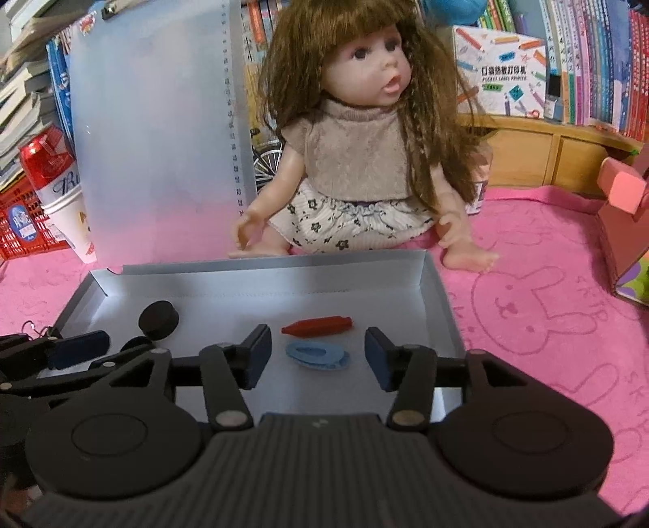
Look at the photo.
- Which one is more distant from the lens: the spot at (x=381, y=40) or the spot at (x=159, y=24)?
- the spot at (x=159, y=24)
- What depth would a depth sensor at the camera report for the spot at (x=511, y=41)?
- 20.3cm
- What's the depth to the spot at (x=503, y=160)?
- 27.8cm
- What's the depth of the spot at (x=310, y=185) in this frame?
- 26.4cm
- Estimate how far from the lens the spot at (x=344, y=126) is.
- 21.1cm
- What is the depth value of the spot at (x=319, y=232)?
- 27.3cm
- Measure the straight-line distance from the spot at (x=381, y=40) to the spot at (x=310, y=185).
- 14.1cm
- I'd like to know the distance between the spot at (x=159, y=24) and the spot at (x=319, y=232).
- 27.2cm
